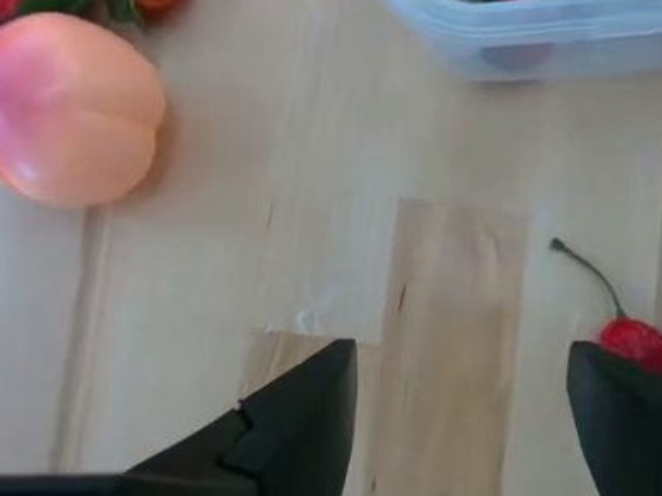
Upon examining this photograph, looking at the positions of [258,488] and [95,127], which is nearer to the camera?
[258,488]

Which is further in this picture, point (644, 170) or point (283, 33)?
point (283, 33)

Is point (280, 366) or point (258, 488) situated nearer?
point (258, 488)

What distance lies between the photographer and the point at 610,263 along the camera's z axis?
16.8 cm

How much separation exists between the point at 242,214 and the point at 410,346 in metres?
0.07

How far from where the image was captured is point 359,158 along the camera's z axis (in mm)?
186

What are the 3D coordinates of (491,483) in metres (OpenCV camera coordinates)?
(0.051, 0.075, 0.166)

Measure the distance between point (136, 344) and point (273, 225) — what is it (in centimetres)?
5.9

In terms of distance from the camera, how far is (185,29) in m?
0.20

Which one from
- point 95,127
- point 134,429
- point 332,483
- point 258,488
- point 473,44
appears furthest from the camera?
point 134,429

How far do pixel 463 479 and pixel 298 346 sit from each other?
6.8 cm

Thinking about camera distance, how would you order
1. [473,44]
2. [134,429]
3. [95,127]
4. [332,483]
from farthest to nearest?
[134,429]
[95,127]
[473,44]
[332,483]

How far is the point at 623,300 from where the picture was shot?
6.54 inches

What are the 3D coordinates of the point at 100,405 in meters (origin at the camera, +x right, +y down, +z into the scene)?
(-0.074, 0.051, 0.188)

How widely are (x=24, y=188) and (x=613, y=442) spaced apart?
0.17 metres

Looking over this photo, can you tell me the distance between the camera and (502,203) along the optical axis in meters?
0.18

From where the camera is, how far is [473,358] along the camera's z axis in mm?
172

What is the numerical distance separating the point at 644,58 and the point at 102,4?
0.18 metres

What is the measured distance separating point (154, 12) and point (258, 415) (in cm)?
16.6

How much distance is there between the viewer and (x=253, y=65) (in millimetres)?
196

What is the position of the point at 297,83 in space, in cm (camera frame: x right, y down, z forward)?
(-1.1, -5.6, 19.2)

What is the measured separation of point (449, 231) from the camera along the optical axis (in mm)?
178

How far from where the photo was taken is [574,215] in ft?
0.56
